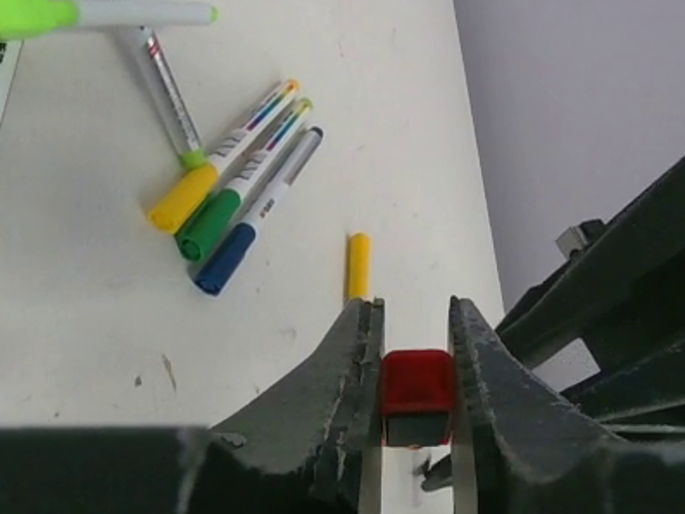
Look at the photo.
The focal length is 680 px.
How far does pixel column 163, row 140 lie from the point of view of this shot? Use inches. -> From where the picture was taken, pixel column 163, row 140 is about 11.5 in away.
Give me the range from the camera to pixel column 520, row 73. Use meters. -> The depth of pixel column 520, row 73 is 0.716 m.
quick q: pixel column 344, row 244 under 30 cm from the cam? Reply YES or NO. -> NO
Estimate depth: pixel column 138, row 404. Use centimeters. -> From where the picture was taken, pixel column 138, row 404 is about 26.0 cm away.
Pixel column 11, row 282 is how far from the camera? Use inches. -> The range from the camera to pixel column 11, row 282 is 8.8 in.
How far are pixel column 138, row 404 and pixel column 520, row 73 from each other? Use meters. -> Going straight from pixel column 138, row 404 to pixel column 520, row 73 covers 0.587 m.
